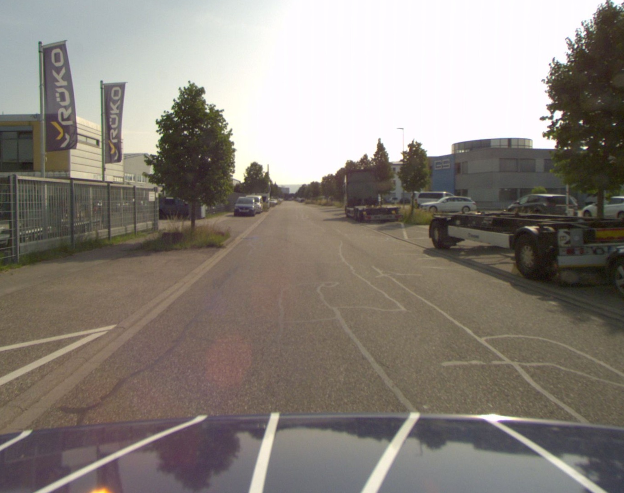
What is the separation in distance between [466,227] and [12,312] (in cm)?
1190

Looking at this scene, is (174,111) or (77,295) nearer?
(77,295)

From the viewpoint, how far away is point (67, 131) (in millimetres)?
10933

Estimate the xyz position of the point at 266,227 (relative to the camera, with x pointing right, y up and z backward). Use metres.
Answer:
(-2.78, 1.10, -24.00)

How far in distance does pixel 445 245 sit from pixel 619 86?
5701 mm

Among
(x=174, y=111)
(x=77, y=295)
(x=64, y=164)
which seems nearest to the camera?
(x=77, y=295)

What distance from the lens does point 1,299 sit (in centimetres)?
669

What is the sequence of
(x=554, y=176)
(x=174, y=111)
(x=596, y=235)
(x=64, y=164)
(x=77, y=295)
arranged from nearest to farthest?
(x=77, y=295), (x=596, y=235), (x=554, y=176), (x=174, y=111), (x=64, y=164)

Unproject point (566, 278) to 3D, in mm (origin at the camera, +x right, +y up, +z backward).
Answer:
(4275, -518, -7561)

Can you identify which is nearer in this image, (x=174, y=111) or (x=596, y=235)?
(x=596, y=235)

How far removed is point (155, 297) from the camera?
7193 millimetres

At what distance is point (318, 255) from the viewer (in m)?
12.7

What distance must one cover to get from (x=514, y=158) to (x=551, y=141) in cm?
4113

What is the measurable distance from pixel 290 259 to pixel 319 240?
498 cm

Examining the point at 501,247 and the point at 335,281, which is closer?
the point at 335,281

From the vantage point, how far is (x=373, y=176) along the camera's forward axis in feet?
108

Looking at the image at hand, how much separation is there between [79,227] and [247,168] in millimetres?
34293

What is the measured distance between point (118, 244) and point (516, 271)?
485 inches

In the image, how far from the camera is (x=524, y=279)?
8579mm

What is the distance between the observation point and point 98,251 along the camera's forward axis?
12506 millimetres

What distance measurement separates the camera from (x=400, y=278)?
30.2 feet

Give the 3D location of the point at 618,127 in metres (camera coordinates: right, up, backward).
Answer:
(7.41, 2.93, -10.62)

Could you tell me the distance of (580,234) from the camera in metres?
7.69
